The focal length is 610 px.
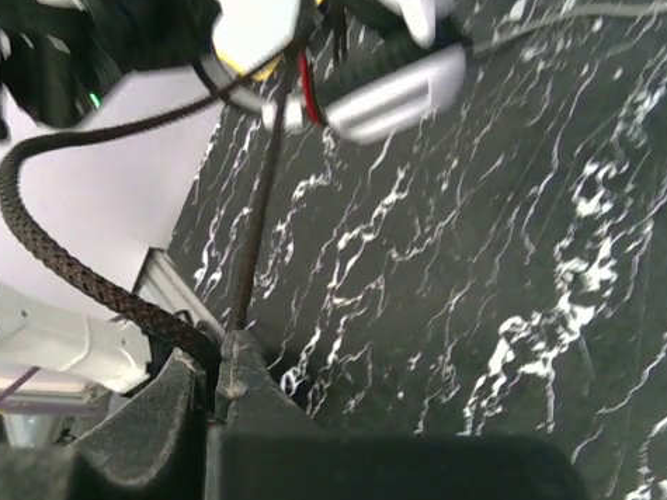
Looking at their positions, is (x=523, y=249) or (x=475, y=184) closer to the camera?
(x=523, y=249)

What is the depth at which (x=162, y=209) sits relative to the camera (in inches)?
37.35

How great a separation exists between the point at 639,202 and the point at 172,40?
1.142 ft

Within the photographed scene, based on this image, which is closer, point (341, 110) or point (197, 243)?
point (341, 110)

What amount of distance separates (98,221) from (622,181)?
2.318 ft

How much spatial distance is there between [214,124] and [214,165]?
7.1cm

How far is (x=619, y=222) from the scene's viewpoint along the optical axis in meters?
0.47

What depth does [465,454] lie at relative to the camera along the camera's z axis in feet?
0.11

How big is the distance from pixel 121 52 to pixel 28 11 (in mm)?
63

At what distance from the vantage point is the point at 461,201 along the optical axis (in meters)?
0.57

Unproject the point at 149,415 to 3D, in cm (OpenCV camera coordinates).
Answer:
(-2.7, 2.5, 8.7)

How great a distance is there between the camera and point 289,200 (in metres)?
0.75

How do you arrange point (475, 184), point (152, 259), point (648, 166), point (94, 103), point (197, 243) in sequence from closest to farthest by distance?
point (94, 103), point (648, 166), point (475, 184), point (197, 243), point (152, 259)

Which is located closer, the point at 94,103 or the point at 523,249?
the point at 94,103

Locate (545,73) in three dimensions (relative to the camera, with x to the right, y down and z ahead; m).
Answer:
(0.174, -0.147, 0.540)

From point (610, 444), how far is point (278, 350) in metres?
0.37

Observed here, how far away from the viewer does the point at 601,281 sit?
18.53 inches

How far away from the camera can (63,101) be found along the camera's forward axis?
334 mm

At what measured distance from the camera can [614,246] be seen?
47.0cm

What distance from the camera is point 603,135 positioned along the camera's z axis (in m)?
0.49

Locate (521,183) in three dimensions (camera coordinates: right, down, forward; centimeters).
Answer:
(15.4, -5.5, 53.3)

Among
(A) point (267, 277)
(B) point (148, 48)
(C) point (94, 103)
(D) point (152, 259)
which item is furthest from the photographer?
(D) point (152, 259)

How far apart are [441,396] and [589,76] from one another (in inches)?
11.27
